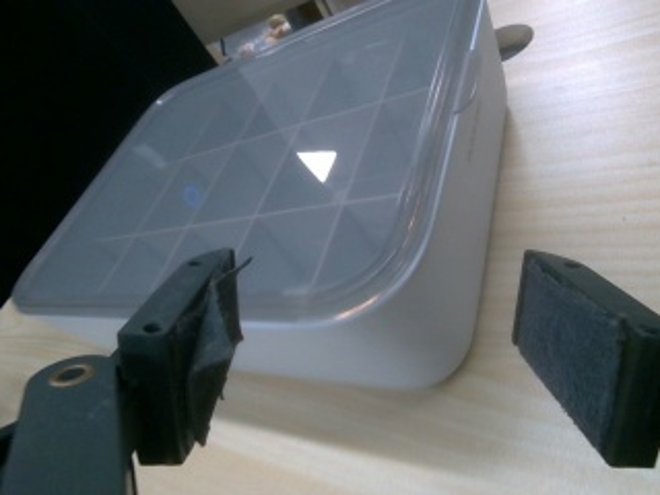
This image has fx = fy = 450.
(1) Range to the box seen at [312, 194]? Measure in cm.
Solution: 23.4 centimeters
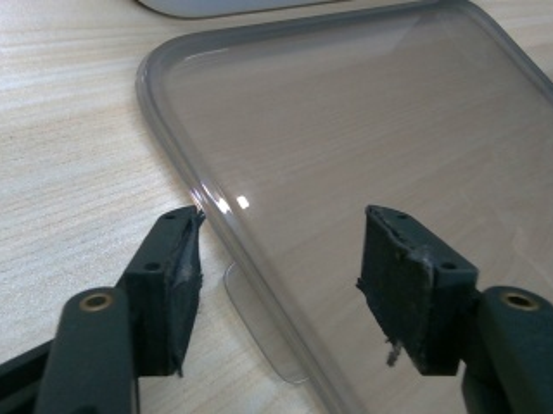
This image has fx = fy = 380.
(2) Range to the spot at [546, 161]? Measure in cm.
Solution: 26.4 centimeters
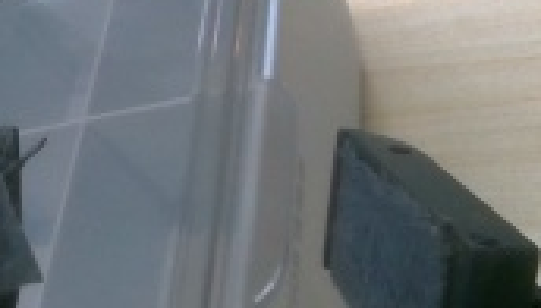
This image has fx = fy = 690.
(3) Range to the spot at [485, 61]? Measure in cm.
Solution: 21.3 centimeters
